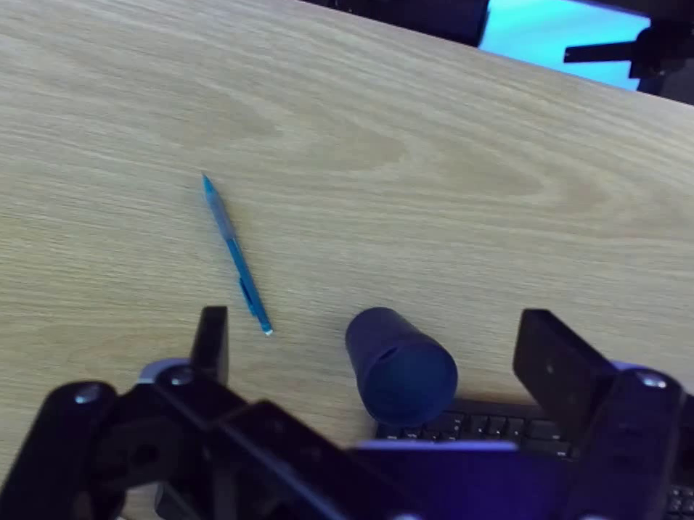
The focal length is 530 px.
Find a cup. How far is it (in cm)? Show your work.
Position in the image: (407, 382)
Opposite edges: (387, 308), (421, 425)
Size in the image = √((421 - 387)² + (425 - 308)²) = 122 px
True size ≈ 9.9 cm
Depth = focal length · true size / size in the image = 530 · 9.9 / 122 = 43.0 cm
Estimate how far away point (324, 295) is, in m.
0.453
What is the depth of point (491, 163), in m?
0.431
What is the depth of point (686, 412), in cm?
11.3
